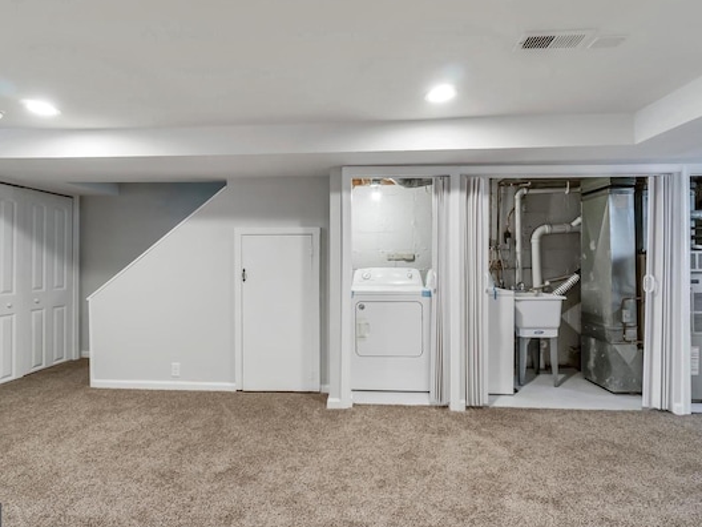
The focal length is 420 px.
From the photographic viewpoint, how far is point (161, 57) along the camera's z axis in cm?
201

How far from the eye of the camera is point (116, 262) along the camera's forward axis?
17.0 feet

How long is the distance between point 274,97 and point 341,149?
0.68m

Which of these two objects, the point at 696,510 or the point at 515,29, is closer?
the point at 515,29

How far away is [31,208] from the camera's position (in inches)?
176

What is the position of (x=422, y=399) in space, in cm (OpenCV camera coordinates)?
(61, 118, 368)

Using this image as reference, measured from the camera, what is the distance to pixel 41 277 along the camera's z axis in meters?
4.64

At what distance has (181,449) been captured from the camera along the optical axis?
2.81 metres

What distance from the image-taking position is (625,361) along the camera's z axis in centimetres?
405

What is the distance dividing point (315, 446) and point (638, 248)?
3658mm

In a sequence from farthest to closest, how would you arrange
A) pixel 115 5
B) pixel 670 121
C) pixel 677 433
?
pixel 677 433 > pixel 670 121 > pixel 115 5

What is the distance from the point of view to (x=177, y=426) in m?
3.19

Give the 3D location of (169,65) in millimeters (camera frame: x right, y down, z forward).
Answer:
(-915, -994, 2091)

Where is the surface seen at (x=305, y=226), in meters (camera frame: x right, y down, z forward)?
(-0.44, -0.35, 4.04)

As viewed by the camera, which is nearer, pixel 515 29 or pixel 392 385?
pixel 515 29

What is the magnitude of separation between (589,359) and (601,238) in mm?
1247

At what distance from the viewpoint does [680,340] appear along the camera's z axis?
3.55 metres

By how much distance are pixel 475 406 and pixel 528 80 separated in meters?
2.58

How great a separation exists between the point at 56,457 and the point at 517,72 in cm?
360

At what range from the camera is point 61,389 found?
4.02 m

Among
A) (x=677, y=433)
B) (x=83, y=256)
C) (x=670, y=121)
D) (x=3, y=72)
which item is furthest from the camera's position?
(x=83, y=256)

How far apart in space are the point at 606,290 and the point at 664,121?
78.7 inches

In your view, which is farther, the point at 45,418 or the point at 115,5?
the point at 45,418
